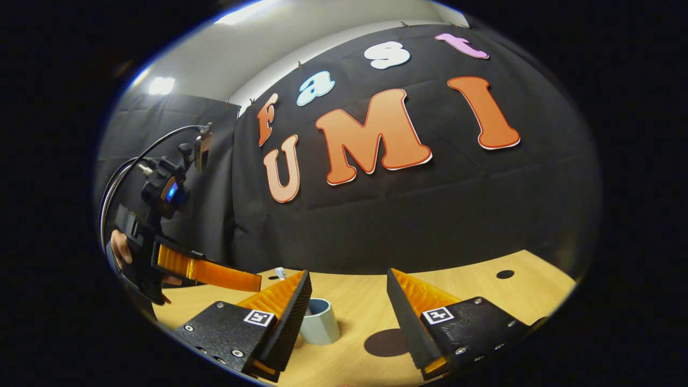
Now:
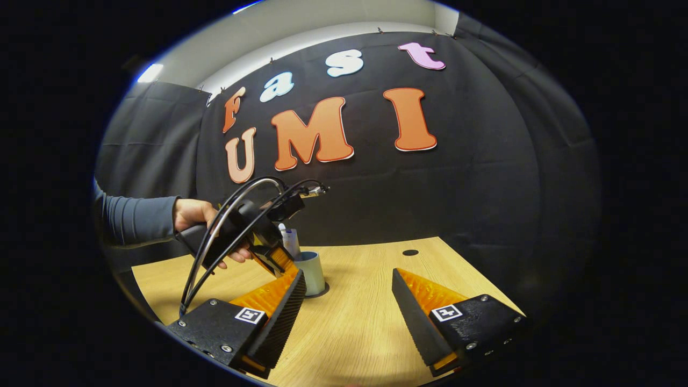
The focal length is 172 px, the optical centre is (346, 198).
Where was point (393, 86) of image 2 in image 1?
[453, 75]
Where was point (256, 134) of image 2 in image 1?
[299, 142]
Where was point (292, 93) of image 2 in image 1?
[334, 91]
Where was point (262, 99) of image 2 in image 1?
[300, 102]
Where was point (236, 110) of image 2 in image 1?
[271, 119]
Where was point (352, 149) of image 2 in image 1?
[429, 150]
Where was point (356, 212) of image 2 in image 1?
[440, 233]
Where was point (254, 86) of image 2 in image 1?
[287, 91]
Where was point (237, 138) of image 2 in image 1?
[277, 150]
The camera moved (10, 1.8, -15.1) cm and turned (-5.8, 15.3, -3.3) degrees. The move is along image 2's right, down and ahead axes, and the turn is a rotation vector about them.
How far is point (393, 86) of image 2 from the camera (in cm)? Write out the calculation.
In image 1: (453, 75)
Lens distortion: too large to triangulate
Depth ≈ 51.5 cm
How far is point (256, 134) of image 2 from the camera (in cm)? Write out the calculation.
In image 1: (299, 142)
Lens distortion: too large to triangulate
Depth ≈ 71.9 cm
